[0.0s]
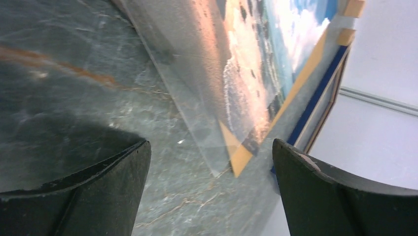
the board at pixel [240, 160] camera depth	11.5 in
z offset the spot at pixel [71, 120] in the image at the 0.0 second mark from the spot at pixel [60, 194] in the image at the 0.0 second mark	1.7 in
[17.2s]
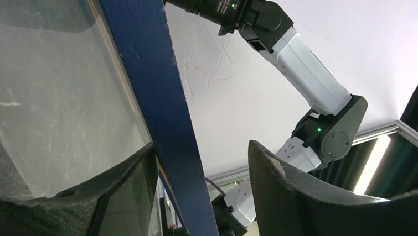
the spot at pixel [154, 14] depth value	3.2 in
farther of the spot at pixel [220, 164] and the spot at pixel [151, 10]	the spot at pixel [220, 164]
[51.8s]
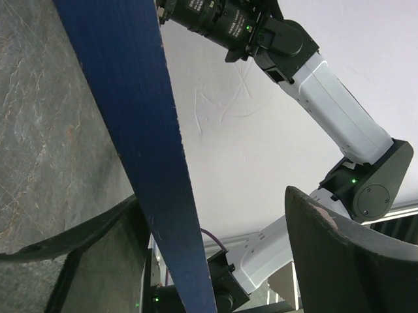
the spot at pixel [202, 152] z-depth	25.9 in
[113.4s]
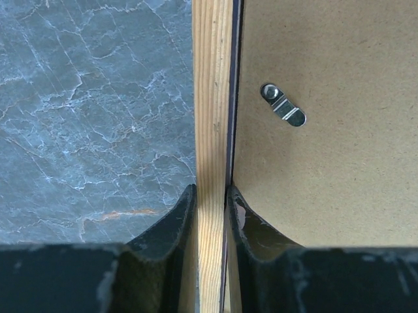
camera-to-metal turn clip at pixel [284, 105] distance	4.9 in
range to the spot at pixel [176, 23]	4.7 in
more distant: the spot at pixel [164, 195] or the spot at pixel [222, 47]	the spot at pixel [164, 195]
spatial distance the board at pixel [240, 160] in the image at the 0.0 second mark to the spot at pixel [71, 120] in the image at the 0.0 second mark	8.8 in
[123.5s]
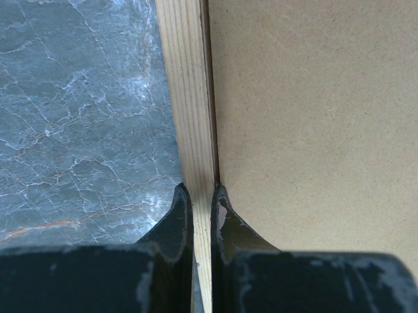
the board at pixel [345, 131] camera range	5.5 in
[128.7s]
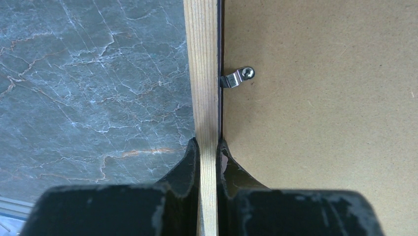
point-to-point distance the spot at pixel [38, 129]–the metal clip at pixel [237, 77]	7.7 in
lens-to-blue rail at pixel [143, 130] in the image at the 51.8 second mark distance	2.9 in
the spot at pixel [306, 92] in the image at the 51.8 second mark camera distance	14.6 in
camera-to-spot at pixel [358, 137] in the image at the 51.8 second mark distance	15.5 in
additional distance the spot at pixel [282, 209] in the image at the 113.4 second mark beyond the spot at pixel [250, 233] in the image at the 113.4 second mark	2.8 in
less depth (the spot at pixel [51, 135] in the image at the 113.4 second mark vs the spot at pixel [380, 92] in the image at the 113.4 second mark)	the spot at pixel [380, 92] in the image at the 113.4 second mark
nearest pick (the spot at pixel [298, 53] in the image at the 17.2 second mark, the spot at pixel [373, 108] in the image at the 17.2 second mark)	the spot at pixel [298, 53] in the image at the 17.2 second mark
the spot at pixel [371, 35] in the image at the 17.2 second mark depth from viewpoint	25.5 in
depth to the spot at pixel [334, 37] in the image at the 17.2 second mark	24.7 in
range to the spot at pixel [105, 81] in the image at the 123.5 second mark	5.0 in
